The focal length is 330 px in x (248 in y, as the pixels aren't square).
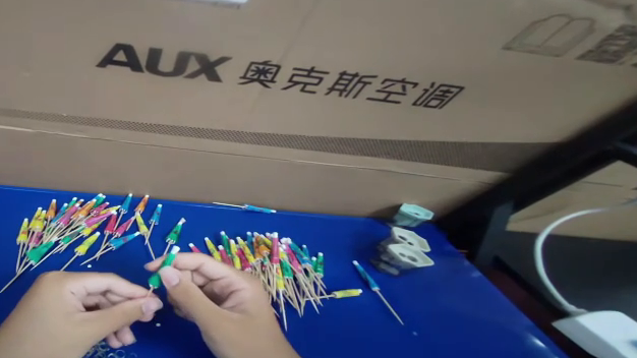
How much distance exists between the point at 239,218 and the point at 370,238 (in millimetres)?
201

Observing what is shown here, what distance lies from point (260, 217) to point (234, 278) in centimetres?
26.1

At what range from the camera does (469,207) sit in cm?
70.6

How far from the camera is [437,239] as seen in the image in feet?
2.264

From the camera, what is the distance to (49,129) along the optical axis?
298 mm

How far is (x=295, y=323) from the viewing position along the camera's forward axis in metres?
0.401

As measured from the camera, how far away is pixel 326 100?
1.361 ft

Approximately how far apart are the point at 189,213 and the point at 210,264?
20.9 cm

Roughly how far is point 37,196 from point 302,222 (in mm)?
405

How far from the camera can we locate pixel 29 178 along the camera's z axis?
0.342 metres

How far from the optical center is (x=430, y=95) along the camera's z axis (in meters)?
0.468

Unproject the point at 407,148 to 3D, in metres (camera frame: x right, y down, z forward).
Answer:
(0.100, -0.053, 0.538)

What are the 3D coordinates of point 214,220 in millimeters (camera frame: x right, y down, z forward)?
(-132, 82, 478)

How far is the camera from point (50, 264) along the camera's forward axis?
0.292 m

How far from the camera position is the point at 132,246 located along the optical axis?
1.208 ft

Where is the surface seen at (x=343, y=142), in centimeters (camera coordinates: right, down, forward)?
(2.8, -6.0, 48.3)
